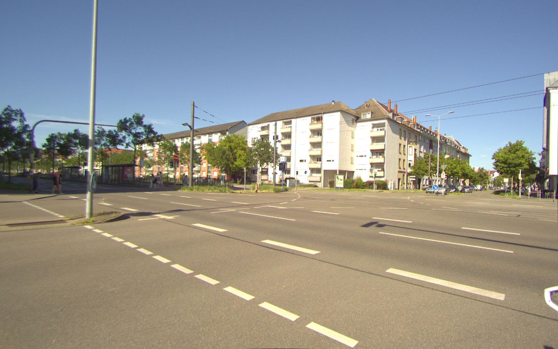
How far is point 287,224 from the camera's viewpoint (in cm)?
876

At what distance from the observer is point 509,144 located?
50807mm

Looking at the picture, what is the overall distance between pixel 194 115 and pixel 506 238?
25957 millimetres

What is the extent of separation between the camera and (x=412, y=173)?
2309 inches

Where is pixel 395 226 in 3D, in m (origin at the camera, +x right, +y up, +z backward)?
(3.55, -1.49, -8.89)

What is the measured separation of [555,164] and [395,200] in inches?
1256

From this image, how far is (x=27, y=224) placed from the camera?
772 cm

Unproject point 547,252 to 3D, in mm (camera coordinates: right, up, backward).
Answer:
(5692, -1541, -6104)

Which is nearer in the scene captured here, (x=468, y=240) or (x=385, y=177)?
(x=468, y=240)

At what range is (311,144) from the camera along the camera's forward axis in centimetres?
6234

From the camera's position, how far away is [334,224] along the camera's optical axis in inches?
356

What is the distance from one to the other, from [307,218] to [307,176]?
51.1m

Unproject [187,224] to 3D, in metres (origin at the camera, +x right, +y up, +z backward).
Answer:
(-2.72, -1.33, -8.34)

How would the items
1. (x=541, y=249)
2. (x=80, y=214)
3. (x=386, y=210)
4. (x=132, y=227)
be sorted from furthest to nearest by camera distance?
(x=386, y=210), (x=80, y=214), (x=132, y=227), (x=541, y=249)

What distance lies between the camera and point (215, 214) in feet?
35.3

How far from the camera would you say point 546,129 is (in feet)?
122

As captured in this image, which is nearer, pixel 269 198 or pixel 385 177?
pixel 269 198

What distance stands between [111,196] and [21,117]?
19.6 meters

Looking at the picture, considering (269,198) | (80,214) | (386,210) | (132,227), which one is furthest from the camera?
(269,198)

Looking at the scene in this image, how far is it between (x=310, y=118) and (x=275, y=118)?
9850 millimetres

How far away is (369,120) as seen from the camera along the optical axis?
59.8m

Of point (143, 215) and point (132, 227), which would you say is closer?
point (132, 227)

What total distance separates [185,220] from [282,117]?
195 feet
